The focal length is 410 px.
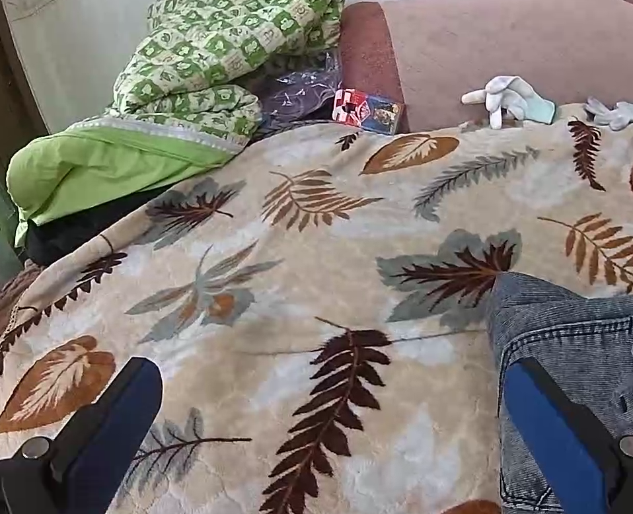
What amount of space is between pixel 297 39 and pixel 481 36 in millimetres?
326

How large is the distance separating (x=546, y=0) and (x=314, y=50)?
1.638ft

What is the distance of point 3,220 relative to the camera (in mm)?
816

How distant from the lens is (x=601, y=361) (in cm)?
19.7

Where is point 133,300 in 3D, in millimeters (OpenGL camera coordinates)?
(-208, -51, -427)

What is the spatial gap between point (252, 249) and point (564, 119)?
543mm

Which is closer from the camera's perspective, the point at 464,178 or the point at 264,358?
the point at 264,358

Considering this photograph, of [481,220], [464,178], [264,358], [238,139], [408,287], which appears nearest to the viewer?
[264,358]

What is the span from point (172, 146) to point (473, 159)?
43.2 centimetres

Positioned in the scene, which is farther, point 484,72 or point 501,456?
point 484,72

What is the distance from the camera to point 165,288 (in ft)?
1.420

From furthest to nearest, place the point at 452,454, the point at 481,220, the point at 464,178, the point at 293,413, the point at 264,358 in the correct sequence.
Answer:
the point at 464,178 → the point at 481,220 → the point at 264,358 → the point at 293,413 → the point at 452,454

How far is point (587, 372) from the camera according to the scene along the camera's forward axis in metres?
0.195

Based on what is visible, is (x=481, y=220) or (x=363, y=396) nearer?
(x=363, y=396)

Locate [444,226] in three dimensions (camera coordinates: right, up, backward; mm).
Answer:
(137, 32, -421)

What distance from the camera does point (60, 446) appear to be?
0.224 feet

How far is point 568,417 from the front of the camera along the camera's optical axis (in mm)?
75

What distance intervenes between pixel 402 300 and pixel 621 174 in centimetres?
37.0

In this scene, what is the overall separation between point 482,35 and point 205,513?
762mm

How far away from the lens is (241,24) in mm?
603

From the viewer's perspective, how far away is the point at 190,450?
0.262 metres

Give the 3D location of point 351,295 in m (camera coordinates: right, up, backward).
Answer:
(0.031, -0.035, -0.366)

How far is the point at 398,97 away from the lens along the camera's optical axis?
25.42 inches
